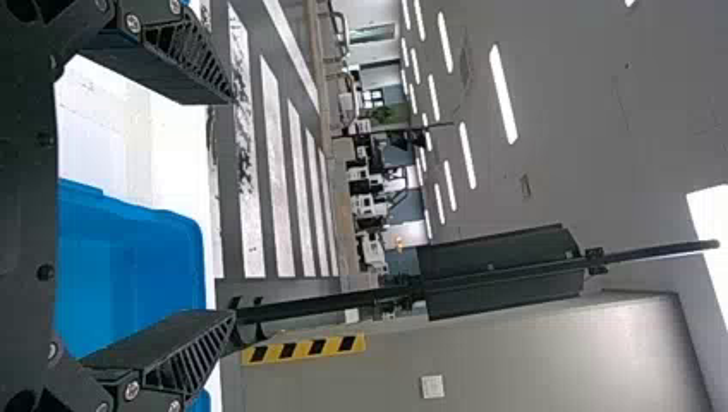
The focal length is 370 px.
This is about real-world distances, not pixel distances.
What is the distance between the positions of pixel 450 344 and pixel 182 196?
2.048 meters

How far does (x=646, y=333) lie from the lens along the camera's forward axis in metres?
2.173

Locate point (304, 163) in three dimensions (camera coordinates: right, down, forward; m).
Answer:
(-0.871, -0.542, 5.003)

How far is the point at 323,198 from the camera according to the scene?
6178 mm

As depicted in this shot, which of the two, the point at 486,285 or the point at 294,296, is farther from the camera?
the point at 294,296

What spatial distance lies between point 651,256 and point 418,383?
1.416 metres

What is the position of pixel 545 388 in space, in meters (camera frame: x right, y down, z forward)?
(1.028, 1.083, 2.169)

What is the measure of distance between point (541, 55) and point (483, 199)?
314.1 centimetres

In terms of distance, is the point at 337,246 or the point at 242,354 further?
the point at 337,246

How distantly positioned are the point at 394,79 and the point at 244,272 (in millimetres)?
6473

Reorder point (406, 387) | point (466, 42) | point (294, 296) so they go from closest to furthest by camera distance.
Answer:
point (406, 387) < point (294, 296) < point (466, 42)

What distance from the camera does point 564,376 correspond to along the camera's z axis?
217.2 centimetres

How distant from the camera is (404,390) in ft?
7.340

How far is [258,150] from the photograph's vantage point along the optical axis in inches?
128.21

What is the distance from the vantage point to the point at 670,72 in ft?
6.739

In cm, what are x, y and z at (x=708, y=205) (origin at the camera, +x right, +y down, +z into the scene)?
(174.4, 0.4, 190.7)

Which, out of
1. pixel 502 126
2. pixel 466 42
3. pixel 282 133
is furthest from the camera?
pixel 466 42

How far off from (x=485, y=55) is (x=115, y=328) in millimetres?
5632

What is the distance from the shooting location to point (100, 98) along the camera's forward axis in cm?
43.6

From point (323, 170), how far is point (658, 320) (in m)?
5.232

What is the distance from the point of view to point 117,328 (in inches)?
16.15

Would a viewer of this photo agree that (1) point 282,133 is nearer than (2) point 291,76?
Yes

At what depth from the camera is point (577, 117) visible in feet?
10.092
